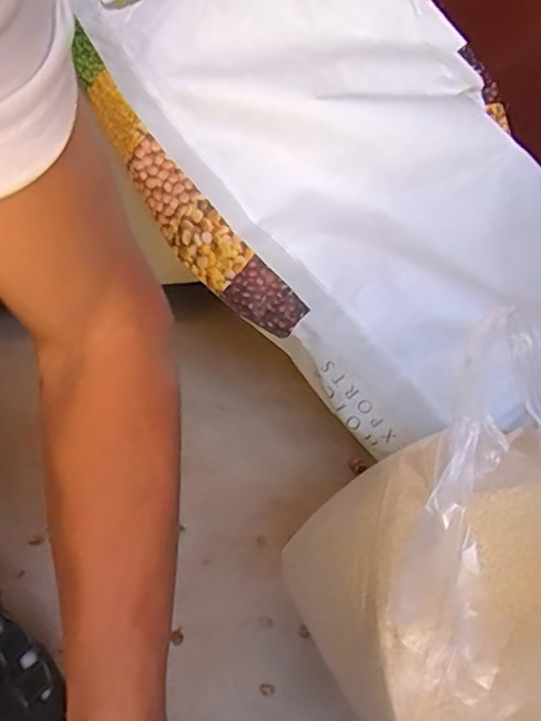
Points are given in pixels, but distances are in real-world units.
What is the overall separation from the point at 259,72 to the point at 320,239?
18.4cm

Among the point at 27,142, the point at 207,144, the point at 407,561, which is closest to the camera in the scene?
the point at 27,142

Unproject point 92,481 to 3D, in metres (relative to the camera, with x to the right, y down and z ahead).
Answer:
(-0.081, 0.055, 0.275)

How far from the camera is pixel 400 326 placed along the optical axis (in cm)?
59.6

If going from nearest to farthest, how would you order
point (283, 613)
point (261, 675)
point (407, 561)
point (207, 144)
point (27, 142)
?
1. point (27, 142)
2. point (407, 561)
3. point (261, 675)
4. point (283, 613)
5. point (207, 144)

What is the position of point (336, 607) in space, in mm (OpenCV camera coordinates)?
(43, 161, 390)

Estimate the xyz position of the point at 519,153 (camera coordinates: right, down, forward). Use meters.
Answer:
(0.265, -0.220, 0.643)

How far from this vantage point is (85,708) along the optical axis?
0.249 meters

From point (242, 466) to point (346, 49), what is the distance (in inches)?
18.62

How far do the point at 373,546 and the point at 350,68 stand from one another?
50.2 centimetres

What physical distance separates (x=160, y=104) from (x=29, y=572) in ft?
1.520

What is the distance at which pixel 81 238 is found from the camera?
258 mm

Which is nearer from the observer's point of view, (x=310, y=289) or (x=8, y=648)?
(x=8, y=648)

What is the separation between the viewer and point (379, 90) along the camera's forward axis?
2.098 ft

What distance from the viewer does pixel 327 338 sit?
23.73 inches

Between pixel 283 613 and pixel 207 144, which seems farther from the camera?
pixel 207 144

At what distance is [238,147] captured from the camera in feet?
2.000

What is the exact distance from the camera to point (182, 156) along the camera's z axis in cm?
61.0

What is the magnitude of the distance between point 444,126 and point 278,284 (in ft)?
0.814

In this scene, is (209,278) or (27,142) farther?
(209,278)

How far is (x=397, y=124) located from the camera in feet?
2.072

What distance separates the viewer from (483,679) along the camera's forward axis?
0.303 meters

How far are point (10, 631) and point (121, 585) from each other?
0.259m
